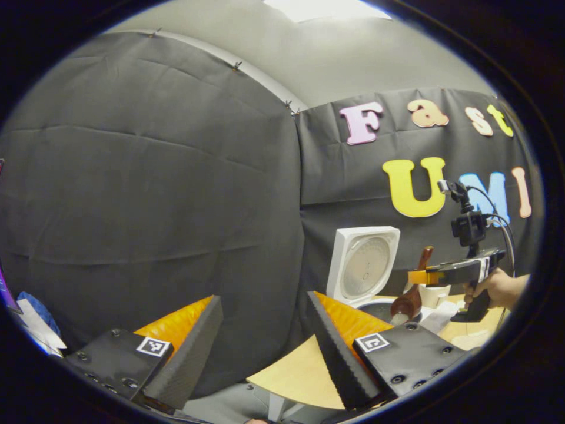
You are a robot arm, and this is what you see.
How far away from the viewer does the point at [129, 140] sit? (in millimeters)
Approximately 382 mm.
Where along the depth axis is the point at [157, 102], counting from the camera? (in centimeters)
Approximately 44.4 cm.
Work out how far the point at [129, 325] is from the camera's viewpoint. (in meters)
Approximately 0.324 m.
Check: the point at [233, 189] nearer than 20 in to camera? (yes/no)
No.
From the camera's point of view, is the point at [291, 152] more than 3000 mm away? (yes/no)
No.
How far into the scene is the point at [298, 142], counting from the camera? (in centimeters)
Approximately 136.3 cm.
